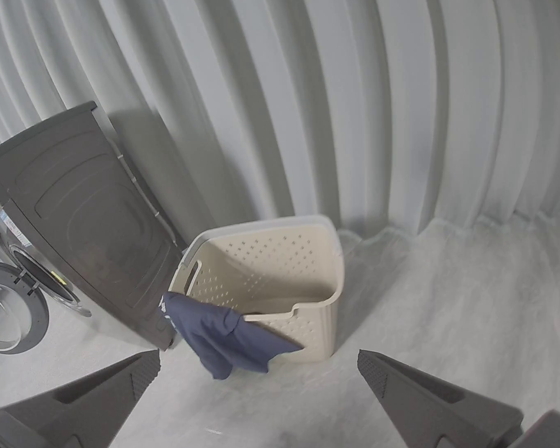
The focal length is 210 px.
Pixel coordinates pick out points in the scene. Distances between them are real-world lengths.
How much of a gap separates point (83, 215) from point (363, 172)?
2.850ft

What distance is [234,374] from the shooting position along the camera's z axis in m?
0.56

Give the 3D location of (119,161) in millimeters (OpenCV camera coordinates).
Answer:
(-521, -222, 577)

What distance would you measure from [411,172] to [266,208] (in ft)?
1.79

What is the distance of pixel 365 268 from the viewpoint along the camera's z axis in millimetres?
786

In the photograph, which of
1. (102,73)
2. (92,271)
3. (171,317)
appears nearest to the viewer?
(171,317)

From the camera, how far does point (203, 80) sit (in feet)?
1.94

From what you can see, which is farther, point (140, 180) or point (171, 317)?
point (140, 180)

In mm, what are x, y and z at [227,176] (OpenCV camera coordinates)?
(-206, -193, 825)

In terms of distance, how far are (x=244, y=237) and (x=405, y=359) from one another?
582mm

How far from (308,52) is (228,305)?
0.82m

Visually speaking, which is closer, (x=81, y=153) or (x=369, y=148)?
(x=81, y=153)

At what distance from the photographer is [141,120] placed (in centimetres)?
66.0

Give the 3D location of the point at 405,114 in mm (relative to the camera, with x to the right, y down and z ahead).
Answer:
(401, -351, 600)

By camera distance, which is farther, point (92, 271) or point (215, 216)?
point (215, 216)

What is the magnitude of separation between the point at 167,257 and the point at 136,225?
18.9 centimetres

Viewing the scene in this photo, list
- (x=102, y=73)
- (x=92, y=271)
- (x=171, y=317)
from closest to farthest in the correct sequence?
(x=171, y=317)
(x=92, y=271)
(x=102, y=73)

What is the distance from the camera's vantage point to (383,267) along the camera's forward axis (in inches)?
30.19

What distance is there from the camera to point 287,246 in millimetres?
586

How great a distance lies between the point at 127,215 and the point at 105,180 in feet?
0.44

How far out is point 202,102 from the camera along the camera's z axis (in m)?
0.67

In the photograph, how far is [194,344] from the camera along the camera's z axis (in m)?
0.40

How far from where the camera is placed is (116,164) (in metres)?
0.56
